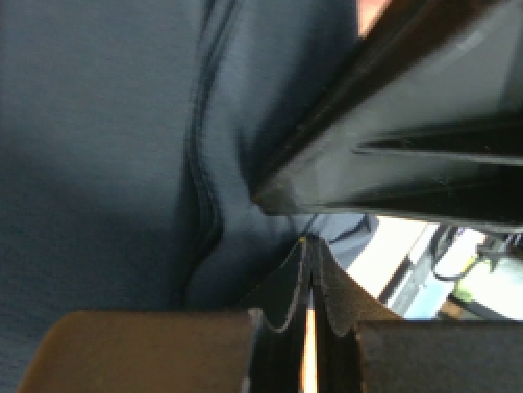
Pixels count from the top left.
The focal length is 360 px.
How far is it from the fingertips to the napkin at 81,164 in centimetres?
9.5 cm

